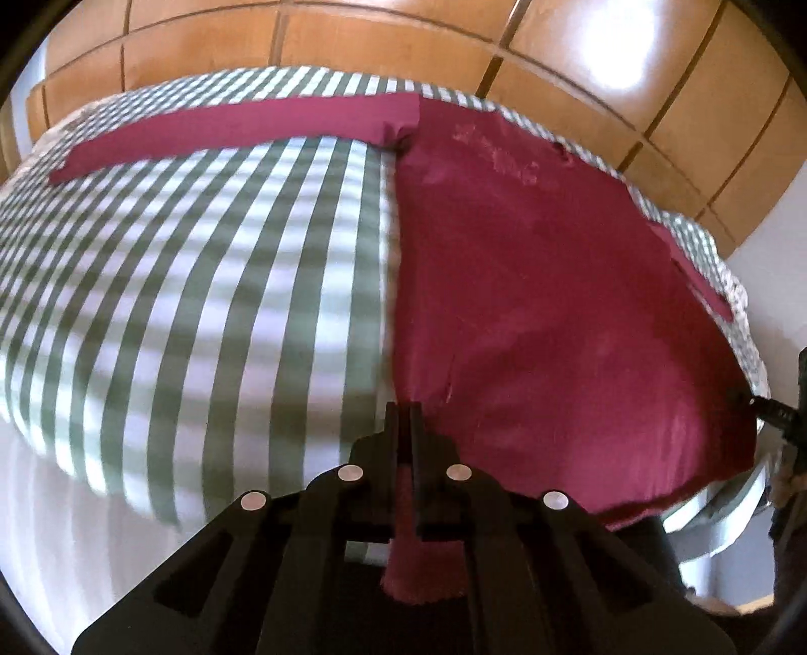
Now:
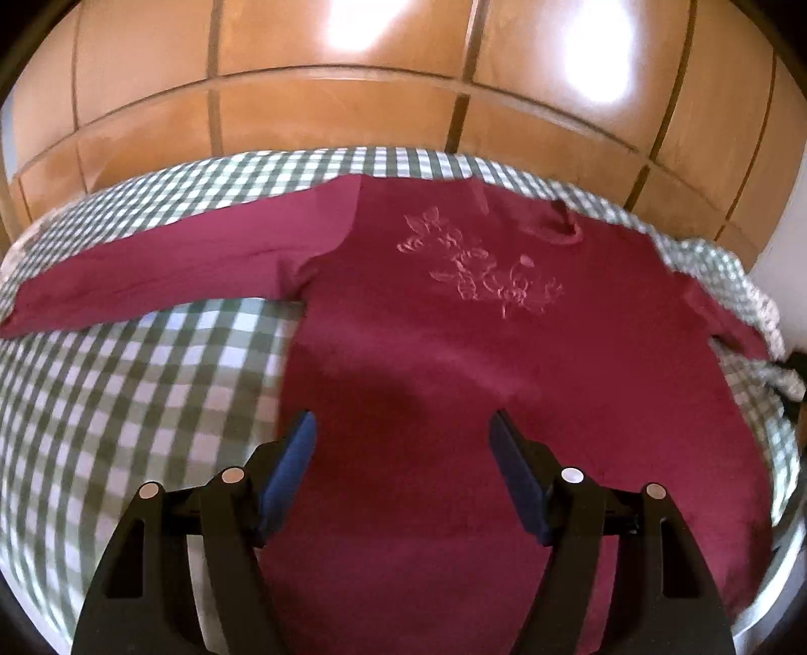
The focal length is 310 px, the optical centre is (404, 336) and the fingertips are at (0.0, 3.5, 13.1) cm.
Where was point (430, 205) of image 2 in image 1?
[469, 121]
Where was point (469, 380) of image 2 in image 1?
[508, 209]
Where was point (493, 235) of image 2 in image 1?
[512, 147]
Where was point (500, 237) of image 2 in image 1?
[516, 149]
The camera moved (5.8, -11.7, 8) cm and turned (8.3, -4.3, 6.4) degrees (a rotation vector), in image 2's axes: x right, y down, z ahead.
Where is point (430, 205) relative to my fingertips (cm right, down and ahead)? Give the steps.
Match in image 1: (469, 121)
Lens distortion: too large to triangulate
Depth ≈ 28.3 cm
Right of the camera ≈ 2.6 cm
Down from the camera ≈ -12.8 cm
Offset = (right, down, depth) - fingertips = (2.6, -12.8, 28.3) - (0.0, 3.5, 13.1) = (2.6, -16.3, 15.2) cm
Between the fingers? no
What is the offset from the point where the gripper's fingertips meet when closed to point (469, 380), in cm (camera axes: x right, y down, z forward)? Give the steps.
Match in image 1: (508, 209)
Lens distortion: too large to triangulate
Depth ≈ 18.3 cm
Right of the camera = (x - centre x) · depth / focal length = (469 - 404) · 18.3 / 310 = 3.8 cm
Down from the camera = (y - centre y) · depth / focal length = (380 - 336) · 18.3 / 310 = 2.6 cm
Offset = (right, down, depth) - fingertips = (3.8, 2.6, 18.3) - (0.0, 3.5, 13.1) = (3.8, -0.9, 5.2) cm
Between the fingers? no
